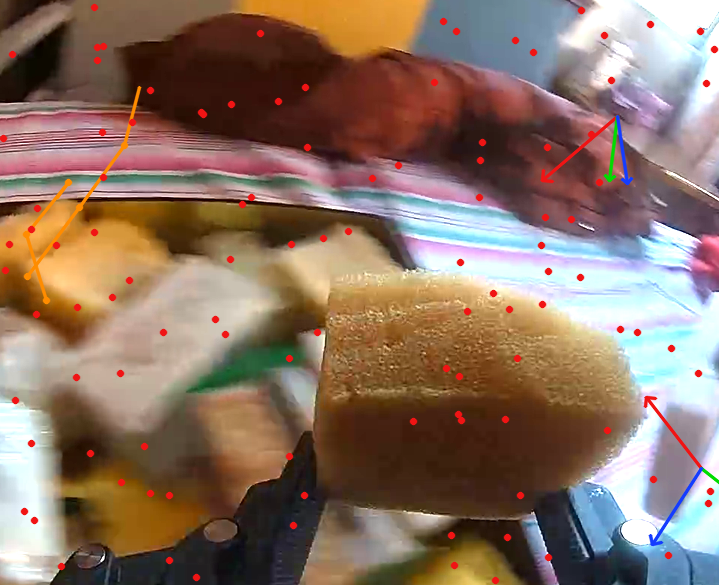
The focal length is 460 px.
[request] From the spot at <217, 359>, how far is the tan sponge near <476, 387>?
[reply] around 14.1 cm
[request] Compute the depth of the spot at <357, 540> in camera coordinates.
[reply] around 14.4 cm
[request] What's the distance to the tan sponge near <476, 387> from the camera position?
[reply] around 7.7 cm
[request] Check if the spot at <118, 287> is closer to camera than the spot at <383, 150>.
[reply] yes
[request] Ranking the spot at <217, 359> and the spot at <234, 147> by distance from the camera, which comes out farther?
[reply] the spot at <234, 147>
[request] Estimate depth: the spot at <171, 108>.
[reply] around 40.9 cm
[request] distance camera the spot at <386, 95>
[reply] around 40.0 cm
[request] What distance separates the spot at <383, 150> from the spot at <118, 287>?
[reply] around 31.8 cm
